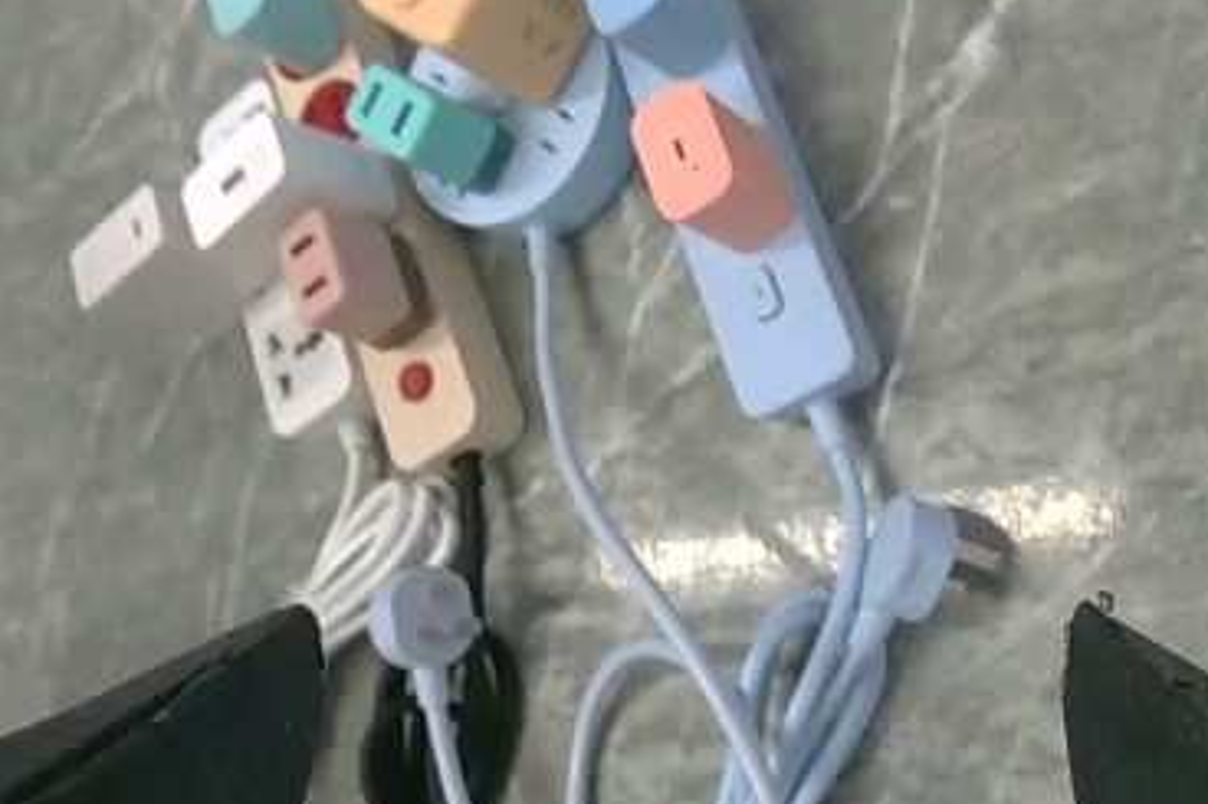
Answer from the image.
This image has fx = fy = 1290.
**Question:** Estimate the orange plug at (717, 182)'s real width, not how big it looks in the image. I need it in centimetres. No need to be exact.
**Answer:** 6 cm

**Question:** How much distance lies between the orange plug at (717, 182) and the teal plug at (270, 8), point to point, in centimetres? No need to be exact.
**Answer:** 23 cm

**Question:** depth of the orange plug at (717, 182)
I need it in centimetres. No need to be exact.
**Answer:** 39 cm

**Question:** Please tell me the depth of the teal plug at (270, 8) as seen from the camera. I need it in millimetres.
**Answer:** 502 mm

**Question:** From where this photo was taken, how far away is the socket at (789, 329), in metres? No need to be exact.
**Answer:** 0.42 m

